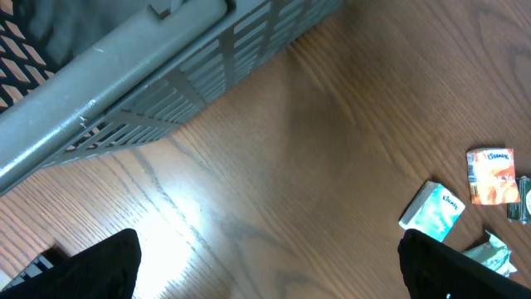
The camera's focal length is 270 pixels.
What left-right and up-down translation of the end effector aligns it with the packet near (491, 253), leaving depth alone (cm)?
right by 29.9, down by 20.9
Which way should the end effector shift to line up with the snack bag near (491, 161), left or right?
right
gripper pushed 32 cm where it points... still short of the snack bag near (491, 161)? True or false?
False.
